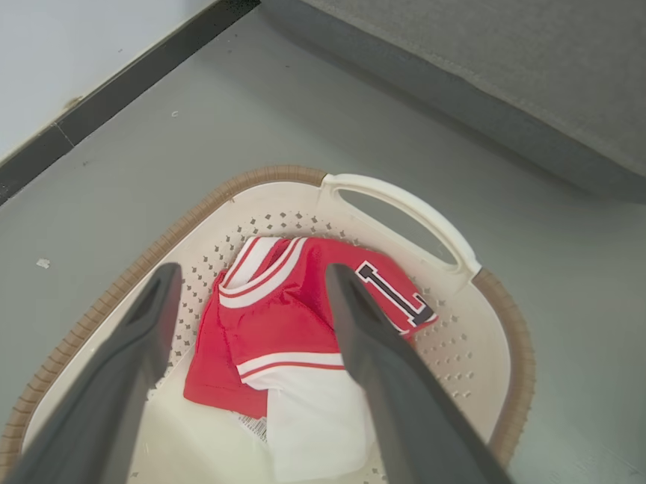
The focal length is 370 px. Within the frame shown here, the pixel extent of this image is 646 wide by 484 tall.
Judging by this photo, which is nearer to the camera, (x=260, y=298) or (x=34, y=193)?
(x=260, y=298)

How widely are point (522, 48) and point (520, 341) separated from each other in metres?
0.224

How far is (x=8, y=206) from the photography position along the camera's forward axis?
15.34 inches

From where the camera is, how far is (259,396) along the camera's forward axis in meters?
0.317

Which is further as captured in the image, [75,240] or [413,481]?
[75,240]

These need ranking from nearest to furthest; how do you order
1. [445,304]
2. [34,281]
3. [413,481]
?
[413,481] < [445,304] < [34,281]

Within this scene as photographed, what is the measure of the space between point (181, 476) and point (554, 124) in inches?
16.99

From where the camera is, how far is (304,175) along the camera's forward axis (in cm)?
25.9

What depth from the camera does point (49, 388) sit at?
19.1cm

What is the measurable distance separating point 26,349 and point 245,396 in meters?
0.235

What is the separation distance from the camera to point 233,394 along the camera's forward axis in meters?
0.315

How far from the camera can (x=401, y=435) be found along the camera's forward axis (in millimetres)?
71

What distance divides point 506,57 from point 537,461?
34.3cm

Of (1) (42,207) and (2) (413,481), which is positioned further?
(1) (42,207)

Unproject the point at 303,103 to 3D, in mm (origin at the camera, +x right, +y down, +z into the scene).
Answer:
(-26, -186, 482)

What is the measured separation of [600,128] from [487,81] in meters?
0.092

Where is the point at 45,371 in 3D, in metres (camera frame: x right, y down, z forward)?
(-0.159, 0.076, 0.190)

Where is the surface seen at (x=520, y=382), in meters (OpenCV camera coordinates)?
(0.106, 0.076, 0.218)

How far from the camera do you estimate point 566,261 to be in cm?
42.9

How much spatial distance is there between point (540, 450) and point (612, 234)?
0.818 ft

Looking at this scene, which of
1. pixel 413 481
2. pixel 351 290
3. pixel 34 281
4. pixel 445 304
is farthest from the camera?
pixel 34 281

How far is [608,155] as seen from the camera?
0.326 meters

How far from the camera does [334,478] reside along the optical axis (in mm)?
312
